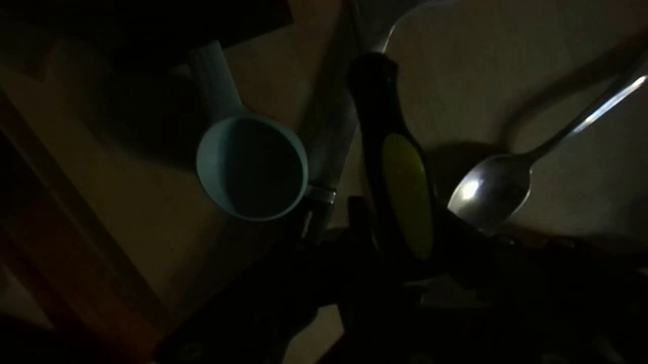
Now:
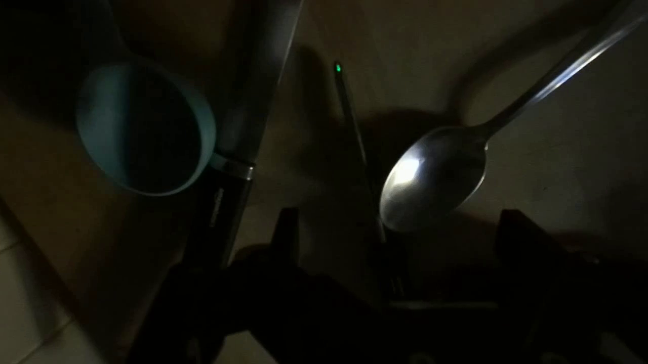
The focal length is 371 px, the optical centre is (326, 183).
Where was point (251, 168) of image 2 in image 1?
[334, 193]
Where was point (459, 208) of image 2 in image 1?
[510, 218]
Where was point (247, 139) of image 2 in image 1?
[330, 170]
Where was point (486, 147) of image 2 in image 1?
[530, 171]
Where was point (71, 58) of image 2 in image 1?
[175, 107]
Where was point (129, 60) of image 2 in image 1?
[246, 115]
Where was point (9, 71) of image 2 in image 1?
[118, 118]
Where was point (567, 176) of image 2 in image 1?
[596, 190]
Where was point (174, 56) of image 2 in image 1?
[267, 104]
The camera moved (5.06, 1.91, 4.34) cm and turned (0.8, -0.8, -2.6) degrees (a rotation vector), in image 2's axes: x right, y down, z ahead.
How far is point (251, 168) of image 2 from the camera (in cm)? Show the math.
In image 1: (334, 193)
Lens distortion: small
Without the rotation = (334, 193) rotated by (-0.8, 0.8, 2.6) degrees = (339, 199)
Shift in x = 339 - 251 = 88 px
Pixels from centre = 339 - 326 = 13 px
Depth = (focal length · move right - pixels from centre · move ahead) / shift = (371 · 5.06 - 13 · 4.34) / 88 = (1877.26 - 56.42) / 88 = 1820.84 / 88 = 20.7 cm
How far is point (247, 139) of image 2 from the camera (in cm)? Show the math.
In image 1: (330, 170)
Lens distortion: small
Without the rotation = (330, 170) rotated by (-0.8, 0.8, 2.6) degrees = (336, 175)
Shift in x = 336 - 247 = 89 px
Pixels from centre = 336 - 326 = 10 px
Depth = (focal length · move right - pixels from centre · move ahead) / shift = (371 · 5.06 - 10 · 4.34) / 89 = (1877.26 - 43.4) / 89 = 1833.86 / 89 = 20.6 cm
